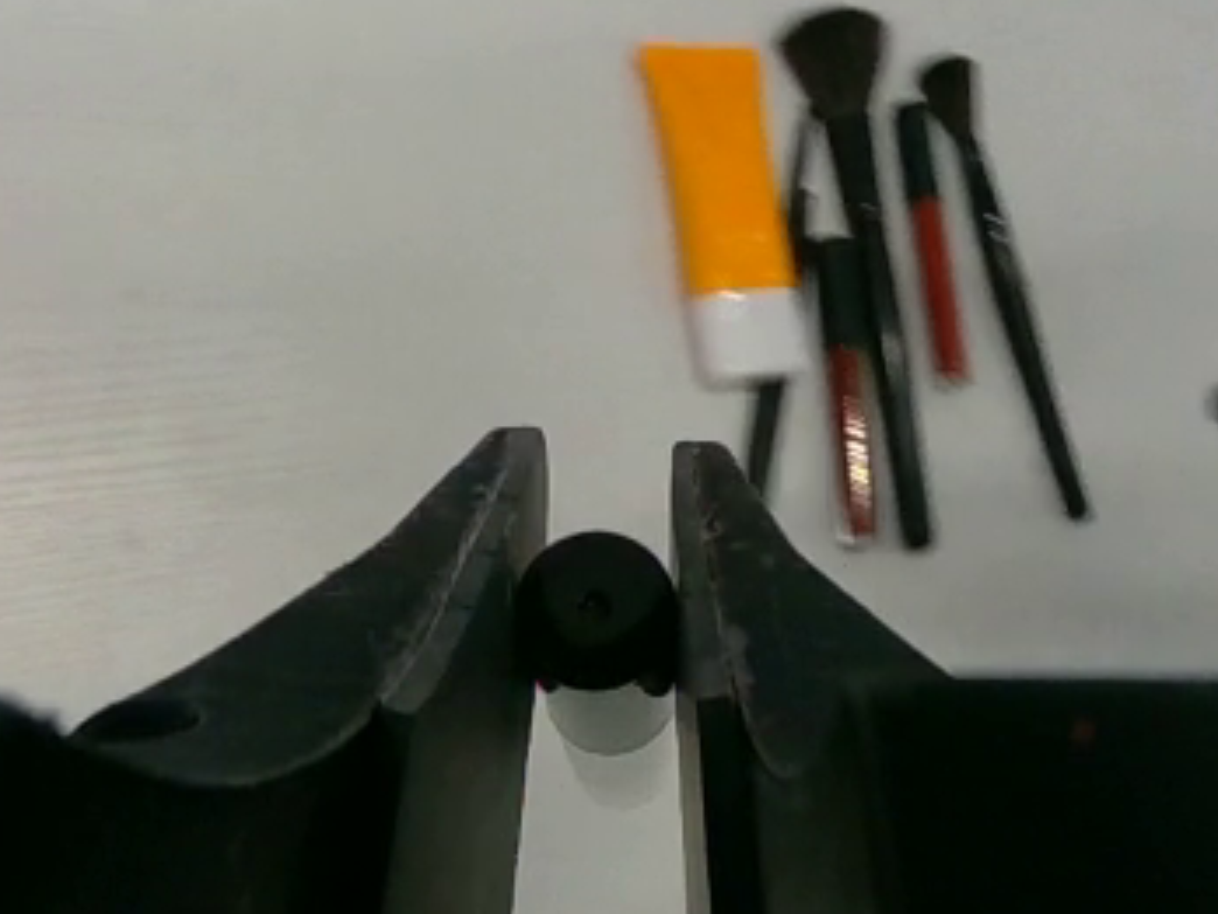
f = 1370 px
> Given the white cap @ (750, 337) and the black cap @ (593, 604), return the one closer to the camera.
the black cap
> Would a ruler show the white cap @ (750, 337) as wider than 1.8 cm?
yes
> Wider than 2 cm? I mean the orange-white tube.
yes
